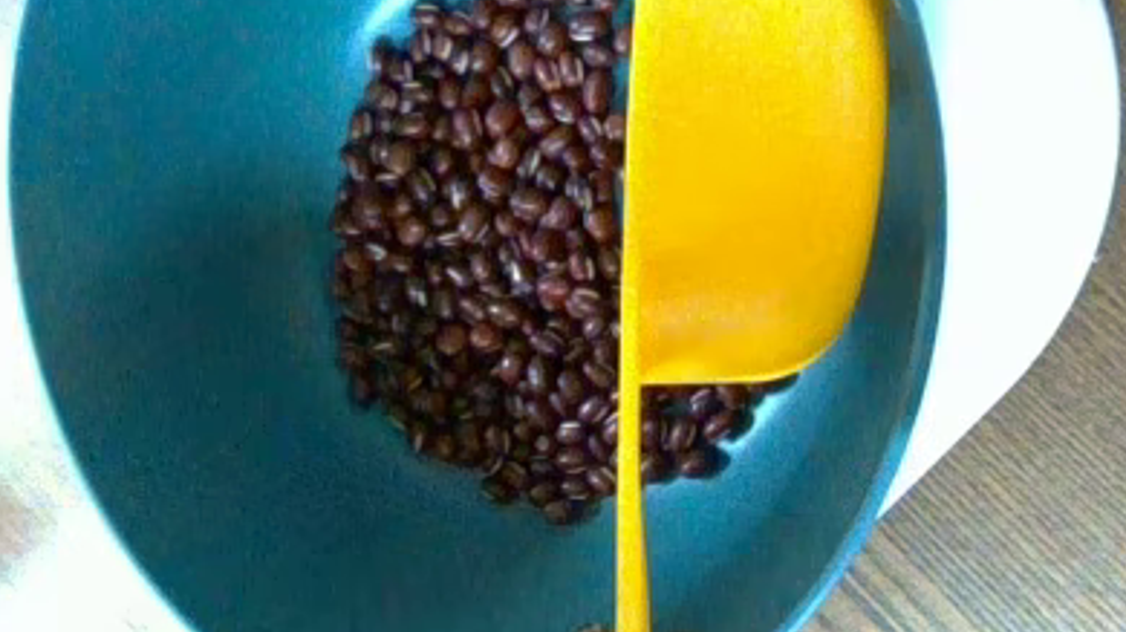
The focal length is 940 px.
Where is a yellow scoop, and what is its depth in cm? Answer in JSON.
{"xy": [757, 105], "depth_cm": 10.7}
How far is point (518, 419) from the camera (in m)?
0.207
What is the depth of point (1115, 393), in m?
0.200
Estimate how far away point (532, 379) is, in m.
0.203
